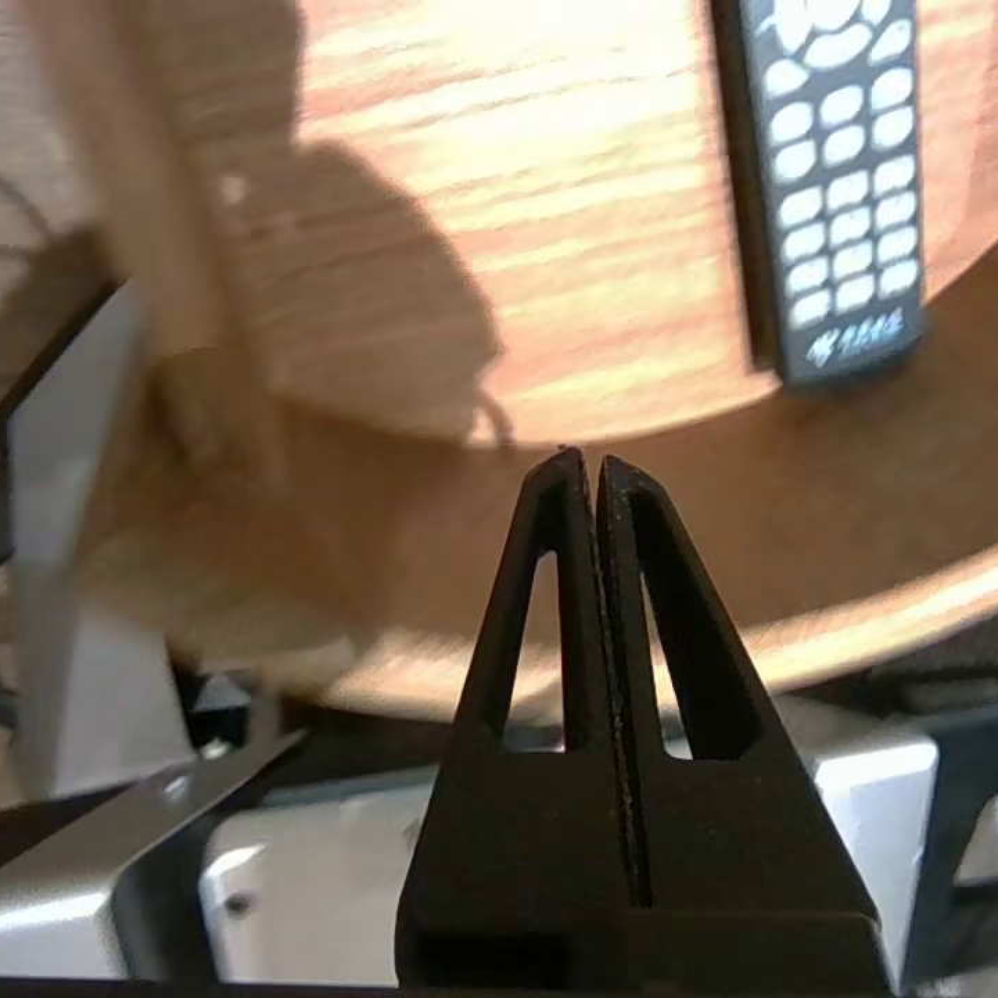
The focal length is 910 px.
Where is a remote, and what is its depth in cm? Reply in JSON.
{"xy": [815, 57], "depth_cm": 23.8}
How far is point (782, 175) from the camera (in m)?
0.253
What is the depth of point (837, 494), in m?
0.267
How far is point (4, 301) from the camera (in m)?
0.691
